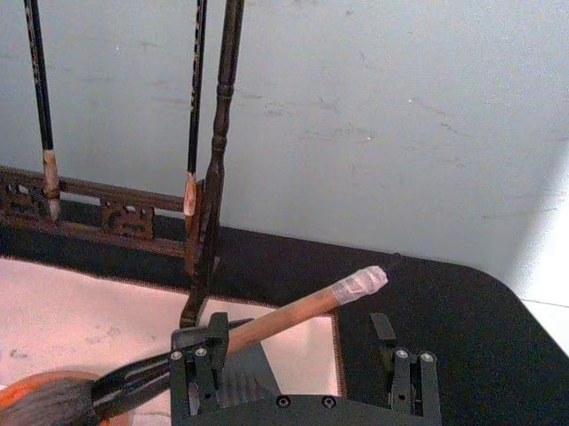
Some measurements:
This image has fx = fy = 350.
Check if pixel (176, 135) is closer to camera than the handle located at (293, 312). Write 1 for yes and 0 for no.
0
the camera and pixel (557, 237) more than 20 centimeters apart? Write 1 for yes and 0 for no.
1
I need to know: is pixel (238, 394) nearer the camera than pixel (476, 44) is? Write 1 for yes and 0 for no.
1
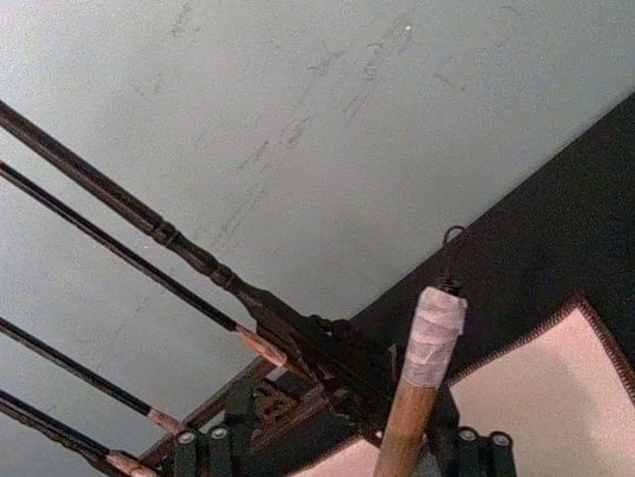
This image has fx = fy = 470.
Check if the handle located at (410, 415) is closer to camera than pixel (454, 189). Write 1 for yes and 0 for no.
1
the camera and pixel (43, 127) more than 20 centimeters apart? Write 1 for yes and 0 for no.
1
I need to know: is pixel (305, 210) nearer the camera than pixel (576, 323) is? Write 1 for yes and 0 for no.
0
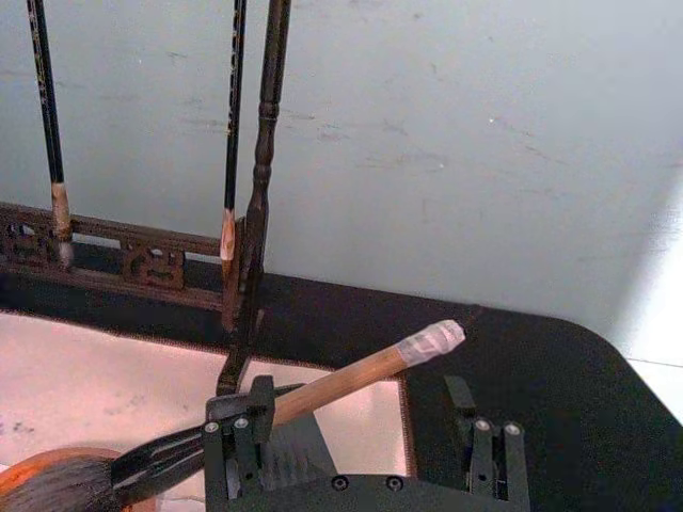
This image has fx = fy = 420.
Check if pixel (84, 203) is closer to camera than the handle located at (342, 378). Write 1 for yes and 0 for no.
0
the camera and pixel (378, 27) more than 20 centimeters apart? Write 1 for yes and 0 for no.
1
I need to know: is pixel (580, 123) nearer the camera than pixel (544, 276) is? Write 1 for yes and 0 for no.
1
